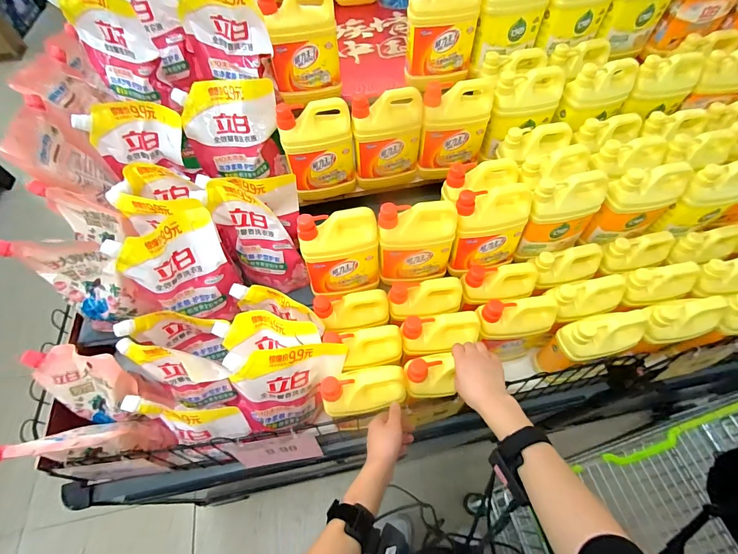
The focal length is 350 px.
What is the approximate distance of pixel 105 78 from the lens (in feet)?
2.436

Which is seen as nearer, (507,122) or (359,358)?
(359,358)

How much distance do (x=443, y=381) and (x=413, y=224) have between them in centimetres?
27.9

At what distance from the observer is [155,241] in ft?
1.860

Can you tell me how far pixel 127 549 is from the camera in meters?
1.202

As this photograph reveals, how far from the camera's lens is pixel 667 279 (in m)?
0.693

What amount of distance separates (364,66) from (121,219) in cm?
69.8

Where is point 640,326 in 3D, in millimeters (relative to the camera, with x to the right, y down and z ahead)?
(501, 92, 648)

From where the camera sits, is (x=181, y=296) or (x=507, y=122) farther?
(x=507, y=122)

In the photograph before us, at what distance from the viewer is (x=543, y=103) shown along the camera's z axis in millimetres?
756

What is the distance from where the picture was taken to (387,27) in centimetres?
104.8

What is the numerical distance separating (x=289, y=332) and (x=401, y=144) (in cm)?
46.1

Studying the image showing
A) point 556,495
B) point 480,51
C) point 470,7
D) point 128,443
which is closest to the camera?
point 556,495

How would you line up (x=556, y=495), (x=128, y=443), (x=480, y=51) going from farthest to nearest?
(x=480, y=51) > (x=128, y=443) > (x=556, y=495)

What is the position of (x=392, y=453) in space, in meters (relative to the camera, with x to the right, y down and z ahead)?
(0.033, 0.248, 0.493)

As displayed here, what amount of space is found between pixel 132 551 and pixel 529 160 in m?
1.710

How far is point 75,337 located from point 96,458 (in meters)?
0.256

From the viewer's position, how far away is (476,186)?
69.7cm

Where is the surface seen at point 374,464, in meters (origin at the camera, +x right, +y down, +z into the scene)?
(0.008, 0.254, 0.476)

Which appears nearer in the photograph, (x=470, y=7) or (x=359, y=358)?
(x=359, y=358)

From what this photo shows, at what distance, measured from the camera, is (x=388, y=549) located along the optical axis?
1.386 feet

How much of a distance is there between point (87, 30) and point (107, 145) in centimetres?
22.1

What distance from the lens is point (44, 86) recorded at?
2.485 feet
